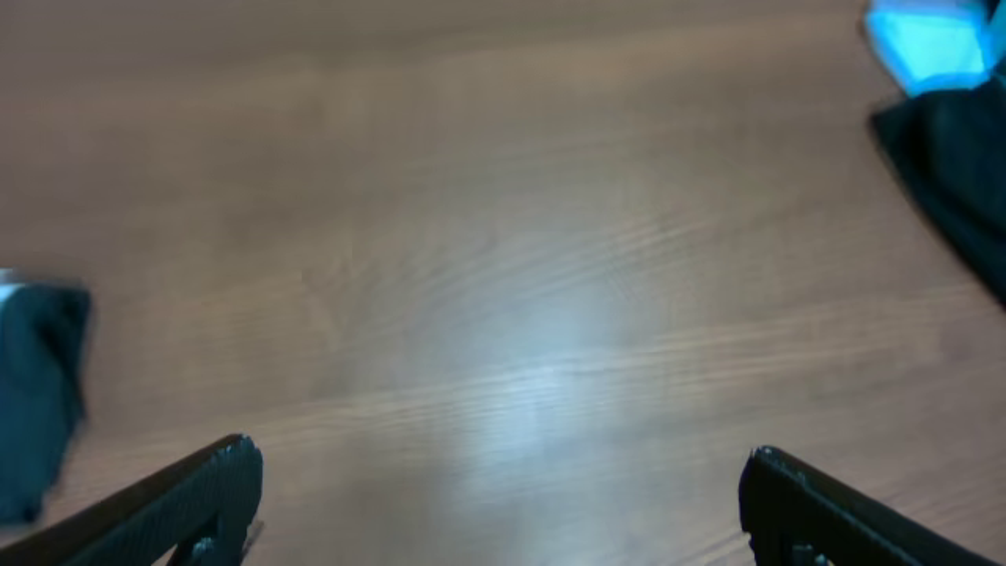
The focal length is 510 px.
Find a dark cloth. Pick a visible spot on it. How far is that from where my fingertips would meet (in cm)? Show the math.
Where the fingertips would meet: at (499, 465), depth ≈ 9.5 cm
Dark cloth: at (43, 312), depth ≈ 39.7 cm
Forward = object depth - fingertip depth = 39.7 - 9.5 = 30.2 cm
Right of the fingertips ≈ -36.2 cm
Down from the fingertips ≈ -1.2 cm
Total distance = √(forward² + right² + down²) = √(30.2² + (-36.2)² + (-1.2)²) = 47.2 cm
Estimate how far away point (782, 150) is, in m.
0.554
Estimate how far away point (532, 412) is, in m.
0.448
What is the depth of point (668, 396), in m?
0.461
